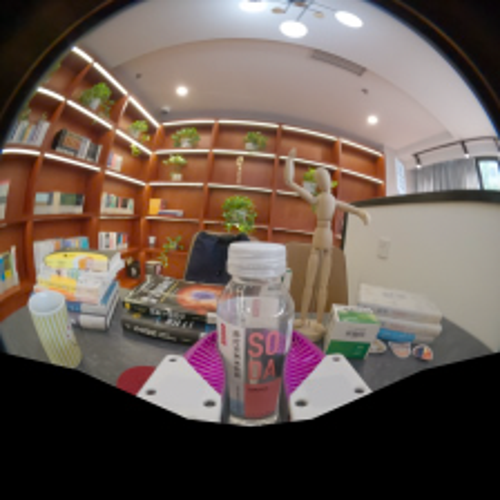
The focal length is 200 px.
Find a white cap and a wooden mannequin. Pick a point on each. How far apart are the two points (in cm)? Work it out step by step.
White cap: at (246, 260), depth ≈ 9.8 cm
Wooden mannequin: at (320, 257), depth ≈ 35.6 cm
Gap across the image ≈ 13.4 cm
Depth gap = 35.6 - 9.8 = 25.8 cm
Distance = √(gap across the image² + depth gap²) = √(13.4² + 25.8²) = 29.1 cm
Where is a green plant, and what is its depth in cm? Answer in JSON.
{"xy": [237, 213], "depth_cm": 211.0}
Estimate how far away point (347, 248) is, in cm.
121.6
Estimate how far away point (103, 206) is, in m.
1.54
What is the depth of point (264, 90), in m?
1.56
